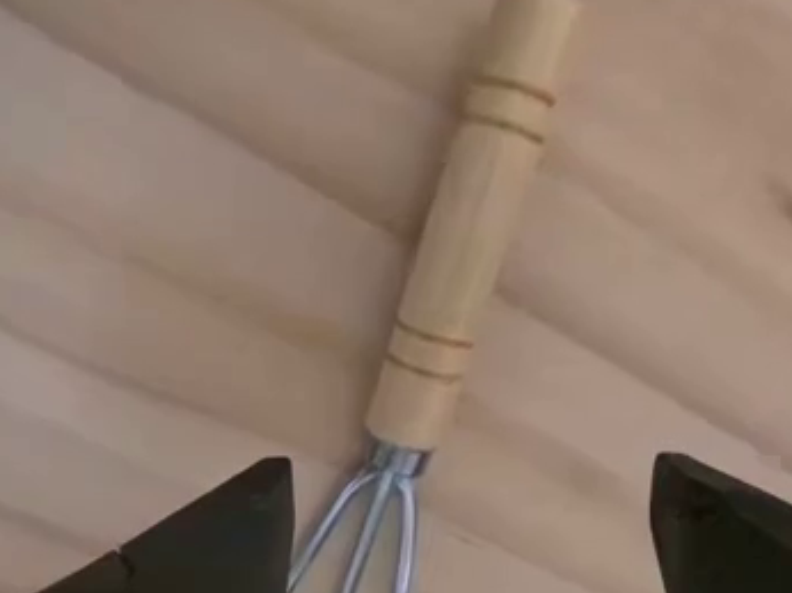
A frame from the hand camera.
### Which vertical way does the arm shift, in its camera's picture, to aim straight at the wooden-handled mini rake?
up

### Quick check: fingertips to the wooden-handled mini rake, along the approach axis, how far? Round it.
approximately 2 inches

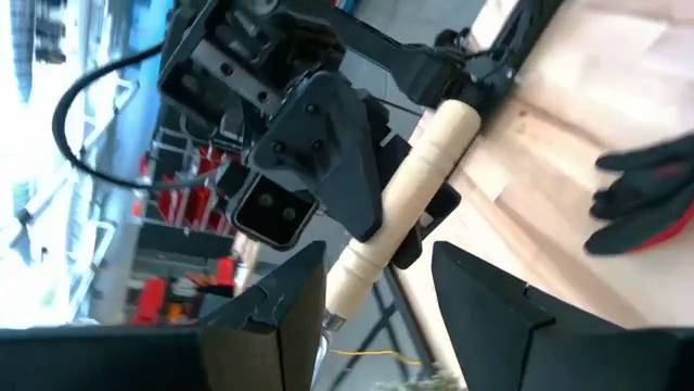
### Quick check: fingertips to the glove located at (644, 205), along the approach axis, how far? Round it.
approximately 8 inches

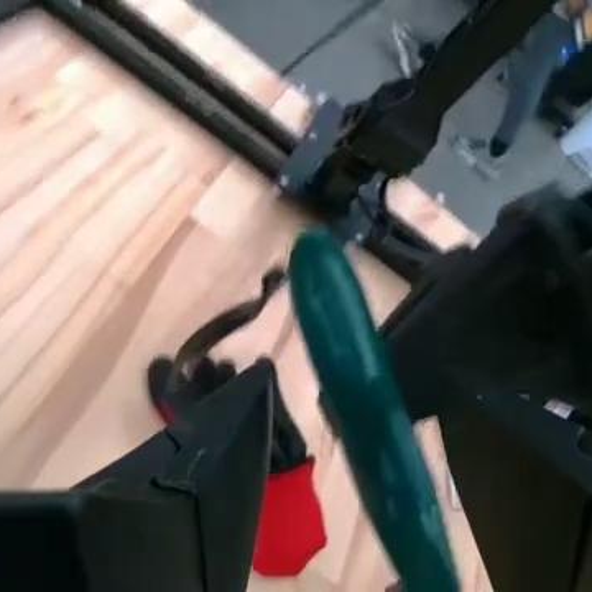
### Quick check: fingertips to the glove located at (293, 536), along the approach axis, how far? Round it.
approximately 8 inches

